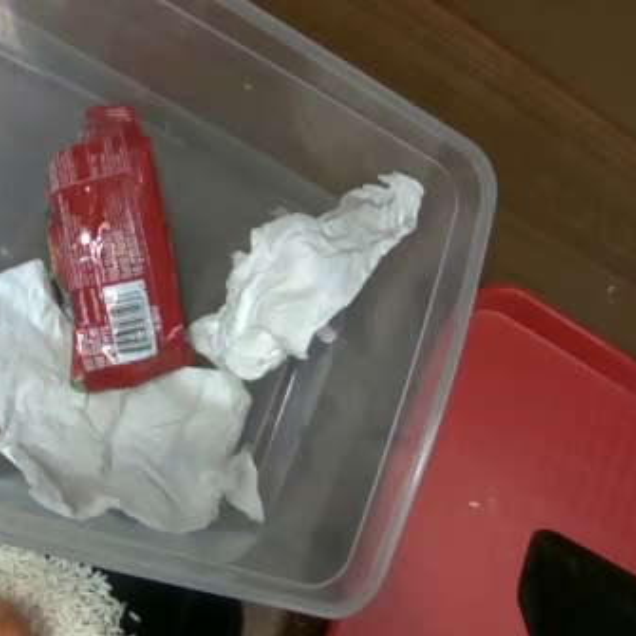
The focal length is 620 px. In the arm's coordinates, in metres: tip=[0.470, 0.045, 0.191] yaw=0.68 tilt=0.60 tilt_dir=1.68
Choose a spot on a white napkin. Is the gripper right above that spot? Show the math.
White napkin: at (126, 448)
Where the gripper would land: (84, 441)
Error right in the picture ≈ 0.018 m
Error up in the picture ≈ -0.006 m
Picture right, in the arm's axes = (cos(yaw), sin(yaw)) = (cos(0.68), sin(0.68)) = (0.778, 0.629)
Picture up, in the arm's axes = (-sin(yaw), cos(yaw)) = (-0.629, 0.778)
Move = error right × picture right + error up × picture up = 0.018 × (0.778, 0.629) + (-0.006) × (-0.629, 0.778) = (0.018, 0.007) m
New position = tip + move = (0.470, 0.045) + (0.018, 0.007) = (0.488, 0.052) m
Distance to move = √(0.018² + 0.007²) = 0.019 m
Lined up (within 0.02 m)? 0.019 < 0.02, so yes
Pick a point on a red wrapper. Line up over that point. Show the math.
Red wrapper: at (109, 243)
Where the gripper would land: (84, 441)
Error right in the picture ≈ 0.009 m
Error up in the picture ≈ 0.079 m
Picture right, in the arm's axes = (cos(yaw), sin(yaw)) = (cos(0.68), sin(0.68)) = (0.778, 0.629)
Picture up, in the arm's axes = (-sin(yaw), cos(yaw)) = (-0.629, 0.778)
Move = error right × picture right + error up × picture up = 0.009 × (0.778, 0.629) + 0.079 × (-0.629, 0.778) = (-0.043, 0.067) m
New position = tip + move = (0.470, 0.045) + (-0.043, 0.067) = (0.427, 0.112) m
Distance to move = √((-0.043)² + 0.067²) = 0.080 m
Already lined up (within 0.02 m)? 0.080 ≥ 0.02, so no
